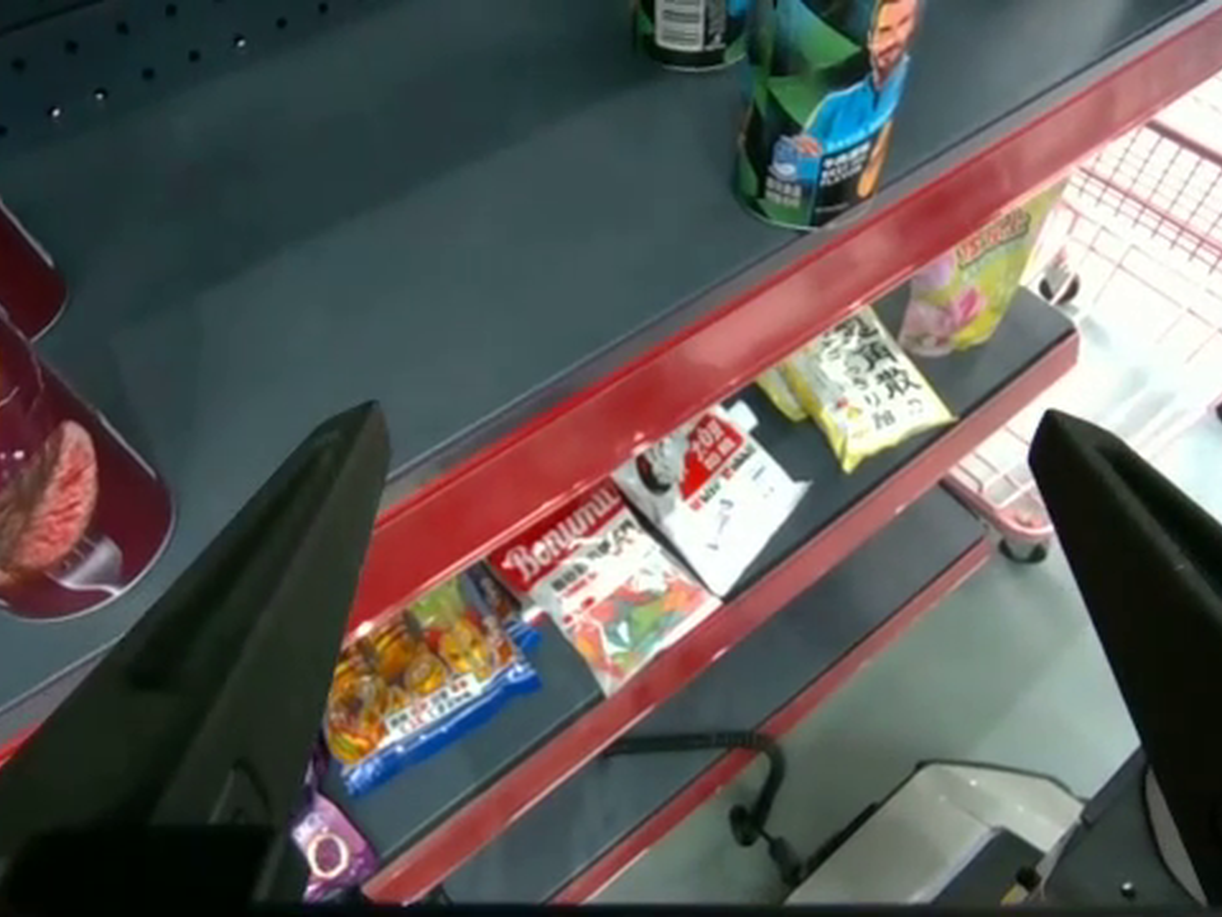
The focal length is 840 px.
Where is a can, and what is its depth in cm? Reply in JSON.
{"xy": [826, 47], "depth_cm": 31.3}
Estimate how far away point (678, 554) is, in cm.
74.3
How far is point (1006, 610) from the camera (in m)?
1.30
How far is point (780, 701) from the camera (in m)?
1.10
